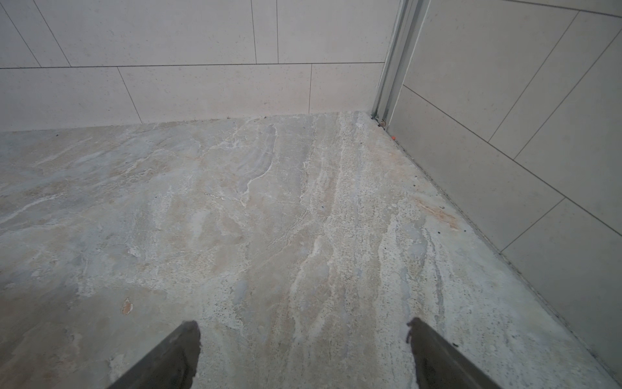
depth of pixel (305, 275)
198 mm
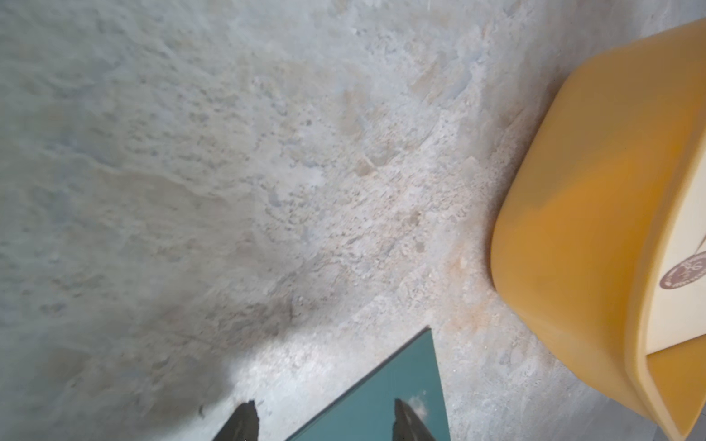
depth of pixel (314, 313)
111 mm
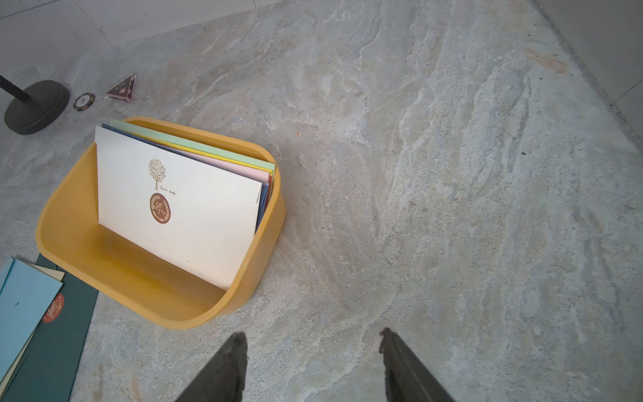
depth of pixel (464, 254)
215 mm
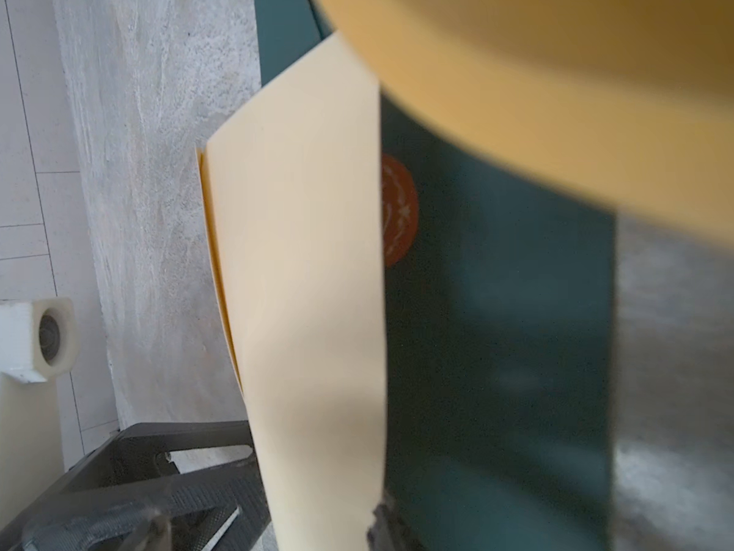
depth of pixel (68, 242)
481 mm
